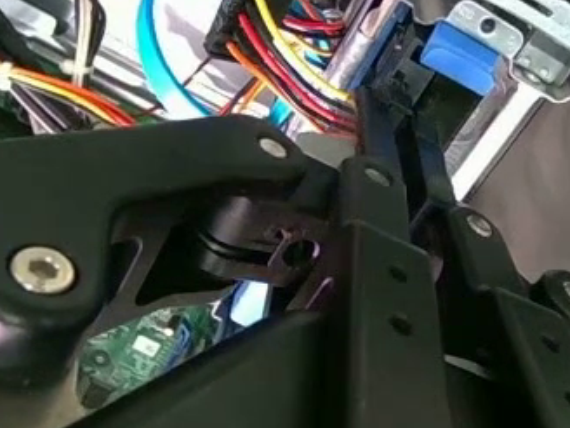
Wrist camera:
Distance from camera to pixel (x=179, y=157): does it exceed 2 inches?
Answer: Yes
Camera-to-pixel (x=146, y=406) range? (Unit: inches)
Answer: 2.7 inches
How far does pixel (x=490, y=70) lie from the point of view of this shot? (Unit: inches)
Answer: 5.8 inches
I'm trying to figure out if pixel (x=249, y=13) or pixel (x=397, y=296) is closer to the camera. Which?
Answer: Pixel (x=397, y=296)
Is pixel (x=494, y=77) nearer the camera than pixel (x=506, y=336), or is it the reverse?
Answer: Pixel (x=506, y=336)
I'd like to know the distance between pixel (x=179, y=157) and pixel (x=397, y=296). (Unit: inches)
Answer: 1.4 inches
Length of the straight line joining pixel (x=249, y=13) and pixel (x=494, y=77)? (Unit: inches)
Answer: 2.3 inches
